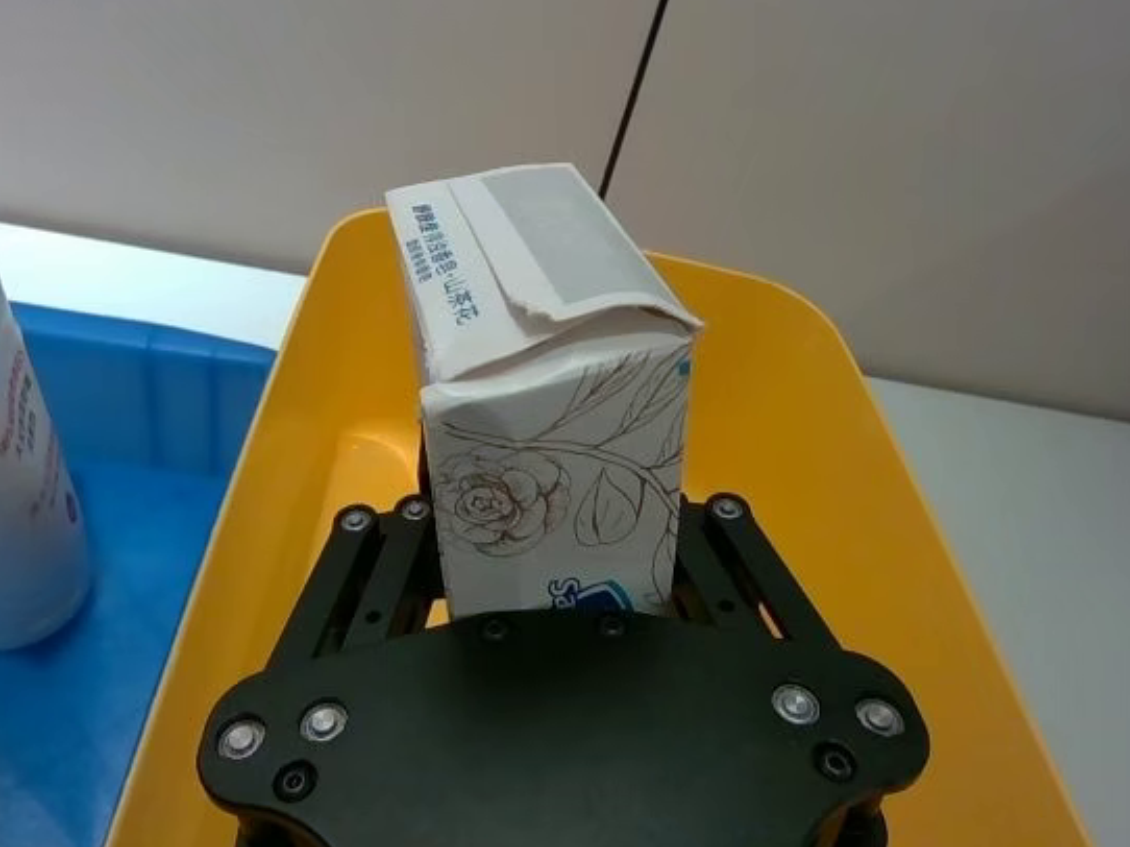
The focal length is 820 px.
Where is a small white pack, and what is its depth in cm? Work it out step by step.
Pixel: (557, 339)
Edge pixels: (421, 414), (689, 373)
Size in the image = sqrt((689 - 421)**2 + (414 - 373)**2) = 271 px
Actual size ~ 3.7 cm
Distance = focal length * actual size / size in the image = 820 * 3.7 / 271 = 11.2 cm
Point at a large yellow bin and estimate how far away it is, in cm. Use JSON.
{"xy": [789, 432], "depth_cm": 32.5}
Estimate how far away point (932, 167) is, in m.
0.441
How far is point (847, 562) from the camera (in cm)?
27.6
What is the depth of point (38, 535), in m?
0.239
